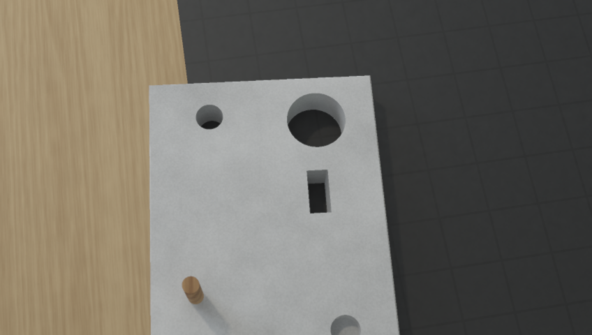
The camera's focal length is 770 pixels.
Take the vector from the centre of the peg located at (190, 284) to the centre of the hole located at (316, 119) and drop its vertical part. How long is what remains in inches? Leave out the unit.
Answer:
3
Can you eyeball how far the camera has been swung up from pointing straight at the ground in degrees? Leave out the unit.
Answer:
20
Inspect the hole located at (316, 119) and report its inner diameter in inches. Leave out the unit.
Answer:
1
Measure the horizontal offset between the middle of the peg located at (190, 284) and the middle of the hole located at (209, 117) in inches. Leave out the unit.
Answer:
3
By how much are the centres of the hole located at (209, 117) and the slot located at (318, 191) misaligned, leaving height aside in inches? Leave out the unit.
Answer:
2
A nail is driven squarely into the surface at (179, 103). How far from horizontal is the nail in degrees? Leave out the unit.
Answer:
90
